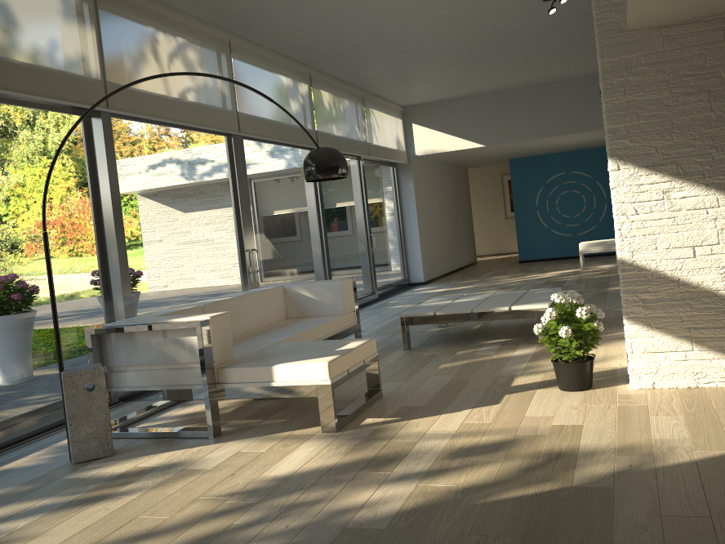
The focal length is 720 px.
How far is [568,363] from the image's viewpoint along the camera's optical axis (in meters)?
4.08

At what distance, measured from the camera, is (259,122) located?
729cm

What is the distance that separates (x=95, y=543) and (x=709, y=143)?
11.3ft

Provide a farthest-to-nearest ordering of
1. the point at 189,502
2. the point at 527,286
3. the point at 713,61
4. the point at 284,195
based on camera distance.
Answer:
1. the point at 527,286
2. the point at 284,195
3. the point at 713,61
4. the point at 189,502

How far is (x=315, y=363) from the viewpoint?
12.6ft

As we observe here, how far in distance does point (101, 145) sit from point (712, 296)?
406 cm

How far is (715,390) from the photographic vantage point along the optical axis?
12.5 ft

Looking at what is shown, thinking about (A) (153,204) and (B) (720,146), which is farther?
(A) (153,204)

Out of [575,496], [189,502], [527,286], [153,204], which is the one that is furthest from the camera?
[527,286]

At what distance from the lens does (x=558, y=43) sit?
875 centimetres

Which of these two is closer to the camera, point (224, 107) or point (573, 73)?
point (224, 107)

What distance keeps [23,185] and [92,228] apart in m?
0.65

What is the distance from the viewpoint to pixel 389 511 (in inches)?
106

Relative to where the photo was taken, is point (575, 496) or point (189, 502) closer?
point (575, 496)

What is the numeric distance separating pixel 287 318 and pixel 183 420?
1754 millimetres

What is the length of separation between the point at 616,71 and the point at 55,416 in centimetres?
395

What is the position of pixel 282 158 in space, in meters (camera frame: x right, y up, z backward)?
(-0.88, 1.24, -7.88)

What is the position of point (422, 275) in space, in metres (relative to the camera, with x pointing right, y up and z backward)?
(1.03, -0.06, -12.37)

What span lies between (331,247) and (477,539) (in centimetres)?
698

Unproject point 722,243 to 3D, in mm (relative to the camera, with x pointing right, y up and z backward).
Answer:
(1893, 153, -3793)

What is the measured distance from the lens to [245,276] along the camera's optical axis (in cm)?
691

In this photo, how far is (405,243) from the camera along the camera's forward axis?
12.4m

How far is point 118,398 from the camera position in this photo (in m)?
4.27
